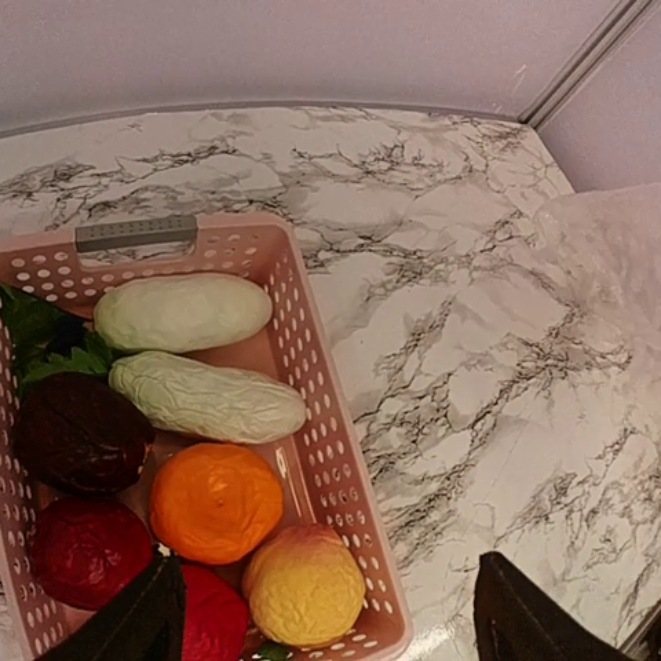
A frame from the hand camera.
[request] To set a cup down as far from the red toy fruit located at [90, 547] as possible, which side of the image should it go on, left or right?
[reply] Right.
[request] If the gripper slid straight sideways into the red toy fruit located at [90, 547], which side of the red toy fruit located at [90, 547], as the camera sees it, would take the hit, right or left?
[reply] Right.
